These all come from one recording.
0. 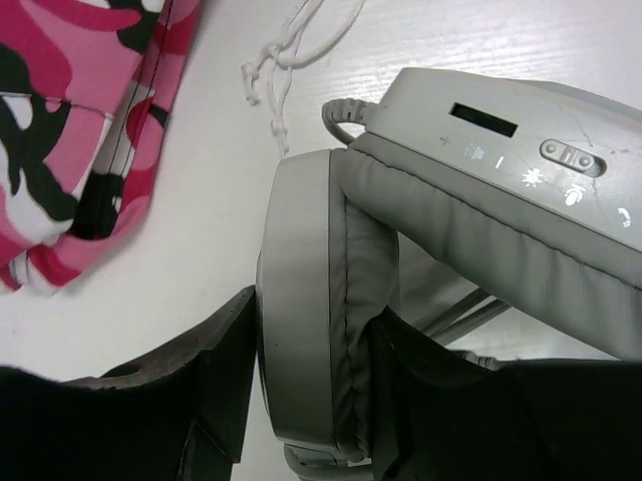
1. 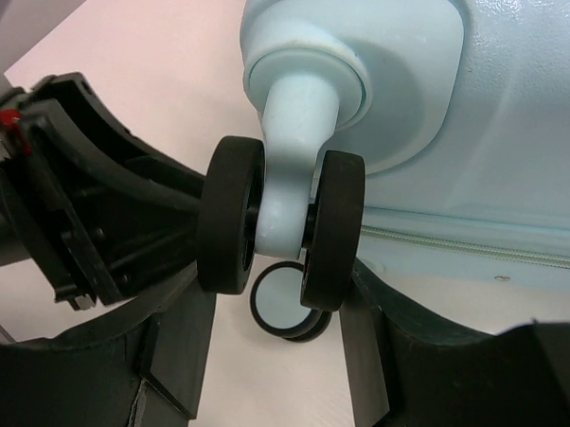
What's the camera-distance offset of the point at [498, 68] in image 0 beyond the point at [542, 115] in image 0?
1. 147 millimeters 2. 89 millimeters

2

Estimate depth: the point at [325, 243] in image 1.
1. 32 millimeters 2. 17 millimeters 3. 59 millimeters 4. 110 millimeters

4

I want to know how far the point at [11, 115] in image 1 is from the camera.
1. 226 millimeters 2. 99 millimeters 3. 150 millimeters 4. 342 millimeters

3

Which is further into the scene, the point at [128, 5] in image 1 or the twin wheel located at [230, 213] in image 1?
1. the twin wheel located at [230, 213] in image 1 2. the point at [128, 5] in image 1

2

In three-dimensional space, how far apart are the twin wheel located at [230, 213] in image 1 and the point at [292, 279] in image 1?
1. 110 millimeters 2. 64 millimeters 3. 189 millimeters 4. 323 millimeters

3

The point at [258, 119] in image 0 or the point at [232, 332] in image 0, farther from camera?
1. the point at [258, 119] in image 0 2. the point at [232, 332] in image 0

1

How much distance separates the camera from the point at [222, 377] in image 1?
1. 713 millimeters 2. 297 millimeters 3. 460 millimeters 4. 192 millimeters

2

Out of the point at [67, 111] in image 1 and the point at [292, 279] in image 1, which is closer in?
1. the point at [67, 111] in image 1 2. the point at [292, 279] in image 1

1

